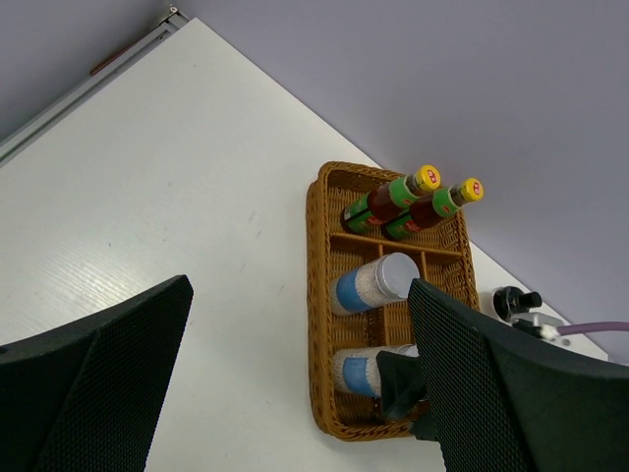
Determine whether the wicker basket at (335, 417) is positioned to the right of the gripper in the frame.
Yes.
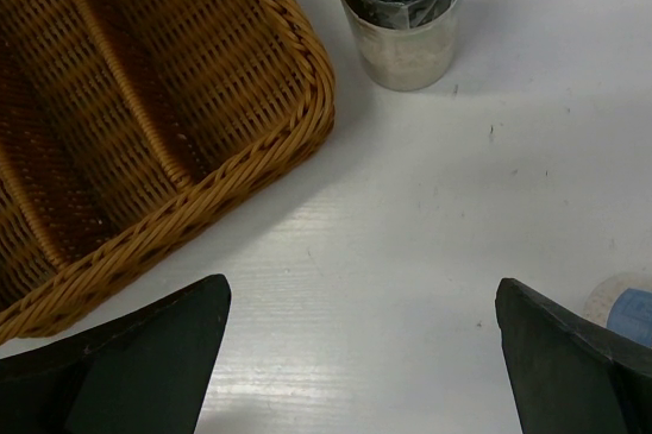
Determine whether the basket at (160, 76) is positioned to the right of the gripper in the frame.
No.
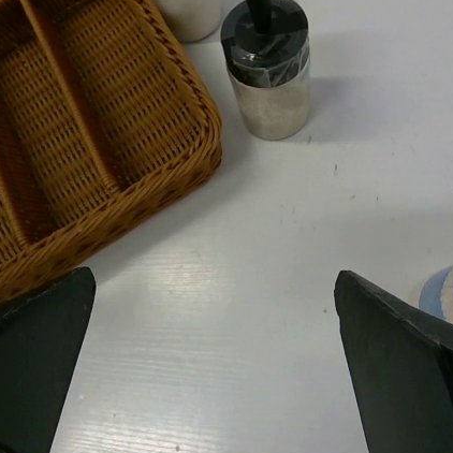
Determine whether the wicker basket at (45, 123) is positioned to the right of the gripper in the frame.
No.
